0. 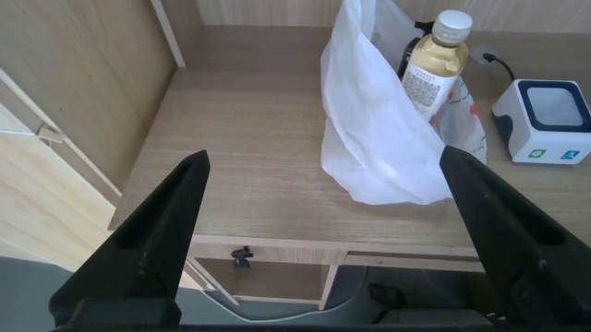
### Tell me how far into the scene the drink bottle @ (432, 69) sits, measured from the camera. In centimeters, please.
It's 36.0 cm away.

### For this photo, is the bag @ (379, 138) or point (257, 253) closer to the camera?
The bag @ (379, 138) is closest.

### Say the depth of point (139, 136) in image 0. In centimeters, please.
49.6 cm, roughly.

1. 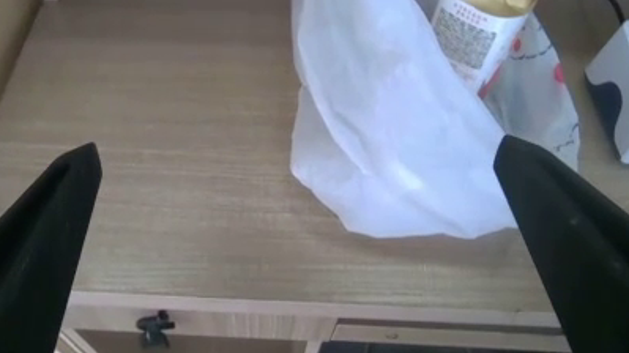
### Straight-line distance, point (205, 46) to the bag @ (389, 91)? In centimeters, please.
I'd say 22.2 cm.

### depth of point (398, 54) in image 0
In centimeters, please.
The depth is 50.7 cm.

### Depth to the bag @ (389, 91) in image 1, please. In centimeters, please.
Roughly 36.0 cm.

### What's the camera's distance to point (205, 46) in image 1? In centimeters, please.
Approximately 50.2 cm.

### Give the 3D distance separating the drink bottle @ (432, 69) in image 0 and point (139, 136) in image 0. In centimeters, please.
Approximately 43.9 cm.

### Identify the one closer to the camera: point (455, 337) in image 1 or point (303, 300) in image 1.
Point (303, 300) in image 1 is nearer the lens.

